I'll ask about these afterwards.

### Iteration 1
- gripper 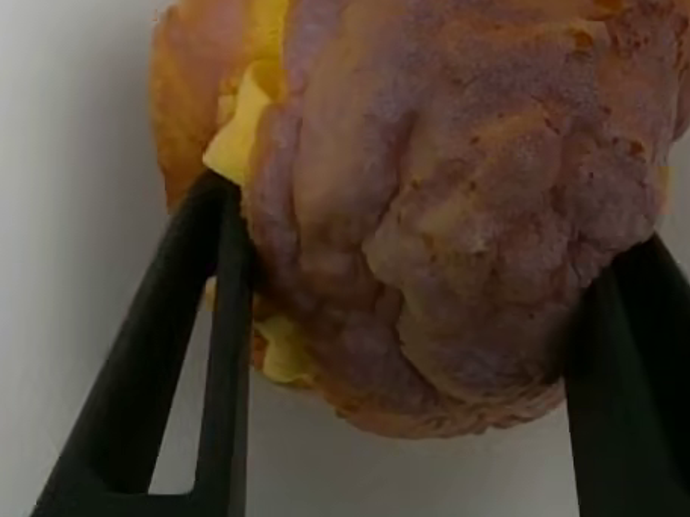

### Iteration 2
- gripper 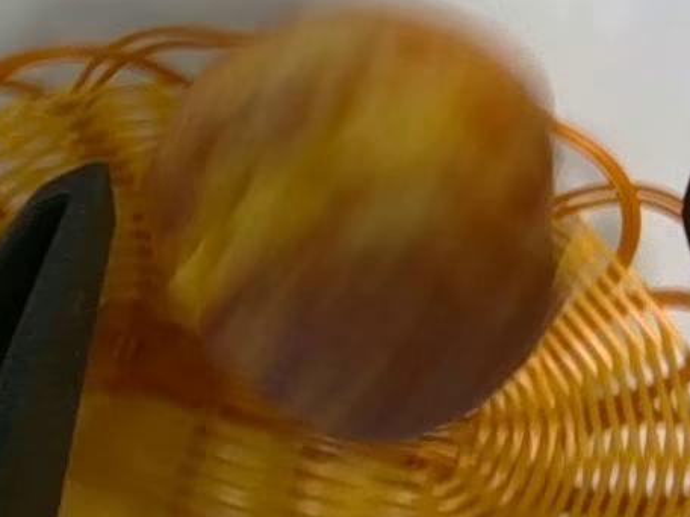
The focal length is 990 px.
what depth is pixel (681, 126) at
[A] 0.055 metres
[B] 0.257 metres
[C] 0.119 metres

B

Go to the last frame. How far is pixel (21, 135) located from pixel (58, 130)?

0.008 metres

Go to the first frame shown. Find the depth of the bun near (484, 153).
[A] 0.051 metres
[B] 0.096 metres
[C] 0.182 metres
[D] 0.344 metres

B

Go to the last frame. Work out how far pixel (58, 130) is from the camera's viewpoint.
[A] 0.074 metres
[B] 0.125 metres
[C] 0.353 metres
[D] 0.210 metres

D

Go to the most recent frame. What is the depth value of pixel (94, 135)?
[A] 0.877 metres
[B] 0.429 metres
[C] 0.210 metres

C

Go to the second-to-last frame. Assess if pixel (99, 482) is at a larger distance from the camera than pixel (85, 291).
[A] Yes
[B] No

B

